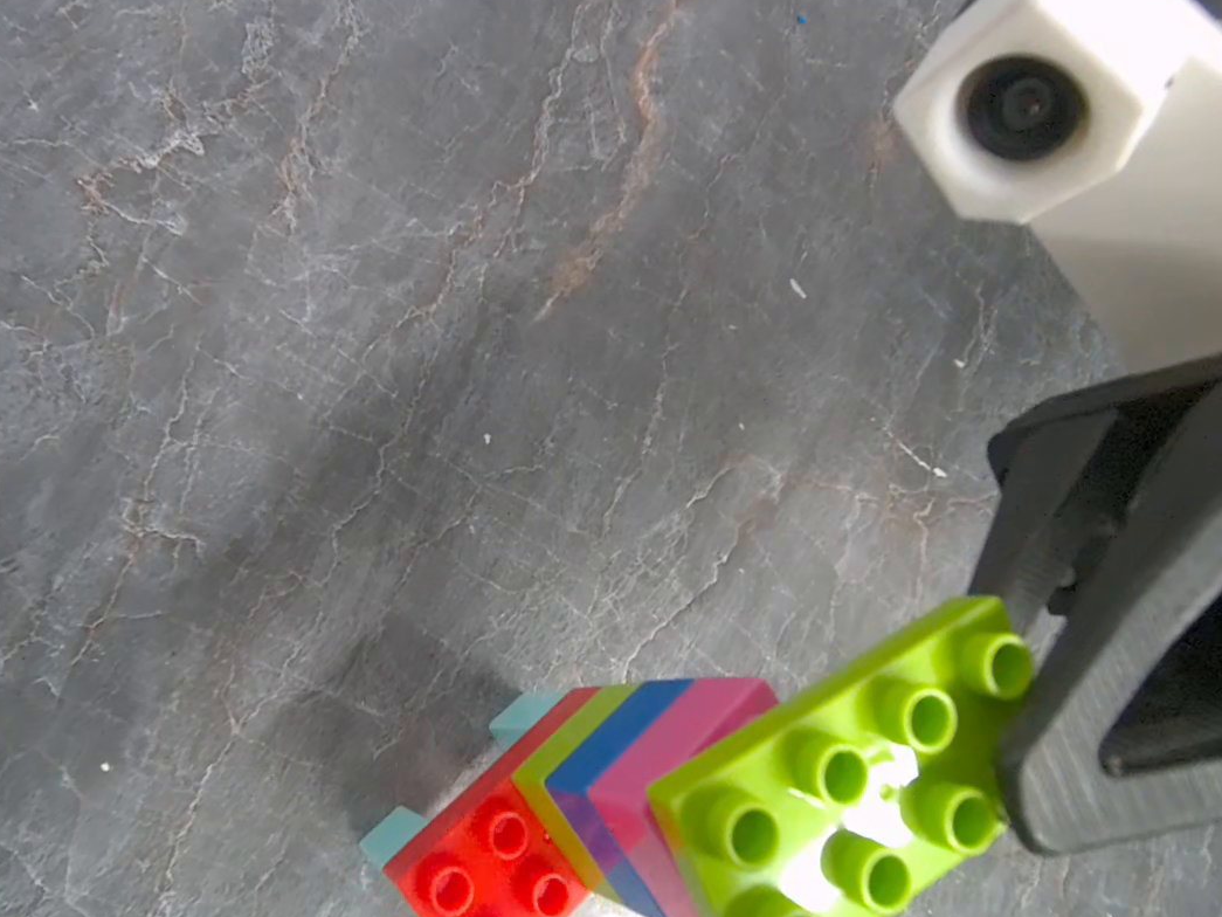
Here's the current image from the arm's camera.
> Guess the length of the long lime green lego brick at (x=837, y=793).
6cm.
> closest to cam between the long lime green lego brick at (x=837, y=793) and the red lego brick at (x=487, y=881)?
The long lime green lego brick.
